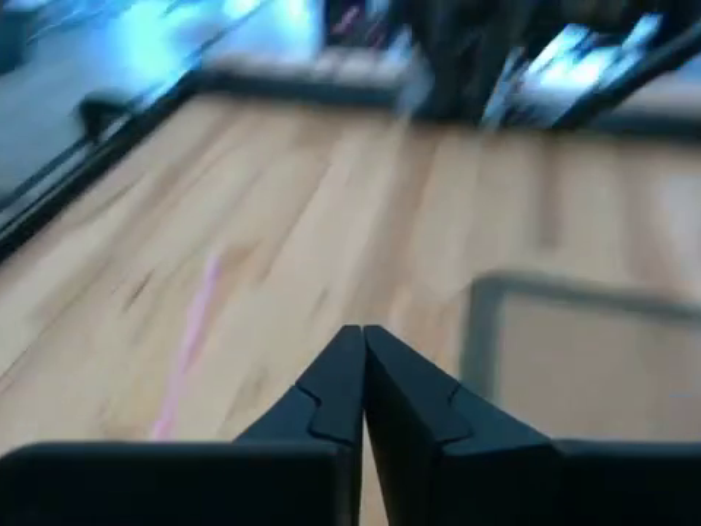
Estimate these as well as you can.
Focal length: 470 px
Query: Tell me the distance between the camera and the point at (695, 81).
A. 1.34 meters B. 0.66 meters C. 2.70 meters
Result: B
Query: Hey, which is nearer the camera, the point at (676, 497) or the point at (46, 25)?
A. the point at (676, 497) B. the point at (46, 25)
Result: A
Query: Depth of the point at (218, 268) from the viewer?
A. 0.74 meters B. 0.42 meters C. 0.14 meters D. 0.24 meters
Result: B
